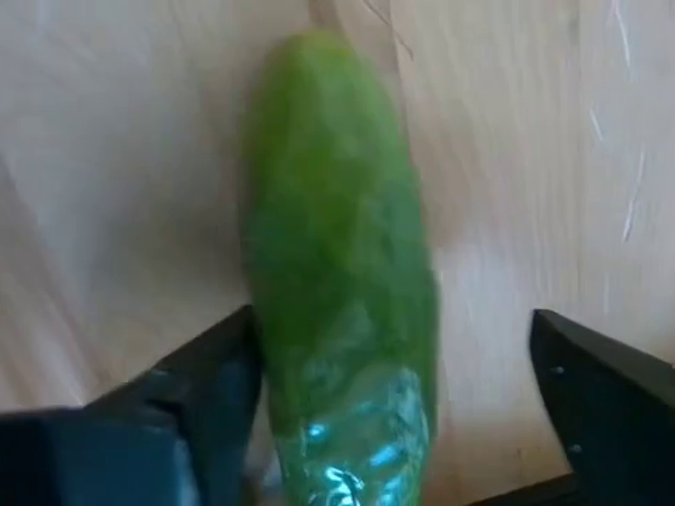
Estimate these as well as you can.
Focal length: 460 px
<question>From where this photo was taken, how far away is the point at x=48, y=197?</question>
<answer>Estimated at 12.7 cm.</answer>
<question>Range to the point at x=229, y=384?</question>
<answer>Approximately 7.5 cm.</answer>
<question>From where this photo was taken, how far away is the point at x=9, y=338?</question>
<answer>That's 14.3 cm.</answer>
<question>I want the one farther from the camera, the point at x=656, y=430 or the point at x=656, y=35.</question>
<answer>I'd go with the point at x=656, y=35.</answer>
